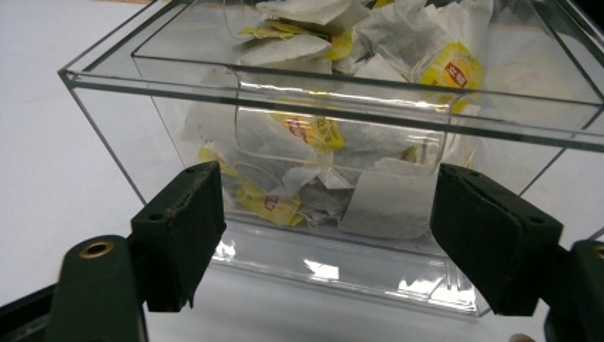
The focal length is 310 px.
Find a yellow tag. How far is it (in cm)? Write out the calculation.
Position in the image: (275, 208)
Opposite edges: (237, 197), (297, 211)
Apparent size = sqrt((297 - 237)^2 + (211 - 197)^2) = 62 px
True size: about 3.2 cm
Distance = focal length * true size / apparent size = 310 * 3.2 / 62 = 16.0 cm
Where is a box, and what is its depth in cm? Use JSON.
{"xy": [242, 101], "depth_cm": 7.9}
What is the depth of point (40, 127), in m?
0.236
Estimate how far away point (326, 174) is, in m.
0.139
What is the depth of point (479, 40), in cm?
16.6
